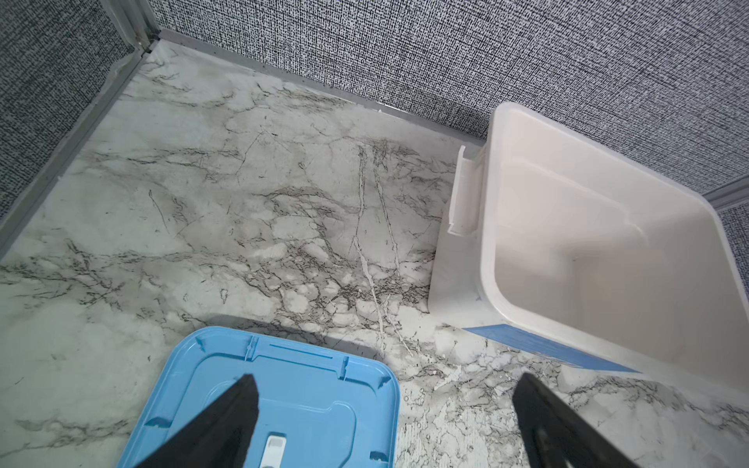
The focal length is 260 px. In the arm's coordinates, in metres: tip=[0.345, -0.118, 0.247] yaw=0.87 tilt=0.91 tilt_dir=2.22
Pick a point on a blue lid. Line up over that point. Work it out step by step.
Blue lid: pixel (329, 394)
Spot straight below the gripper: (326, 373)
Gap right in the image ≈ 0.005 m
Gap up in the image ≈ -0.020 m
Image right, in the arm's axes = (cos(yaw), sin(yaw)) = (cos(0.87), sin(0.87)) = (0.645, 0.764)
Image up, in the arm's axes = (-sin(yaw), cos(yaw)) = (-0.764, 0.645)
Move = gap right · image right + gap up · image up = 0.005 · (0.645, 0.764) + (-0.020) · (-0.764, 0.645) = (0.019, -0.009) m
New position = tip + move = (0.345, -0.118) + (0.019, -0.009) = (0.364, -0.127) m
Length of the move = √(0.019² + (-0.009)²) = 0.021 m
Lined up before moving (within 0.02 m)? 0.021 ≥ 0.02, so no
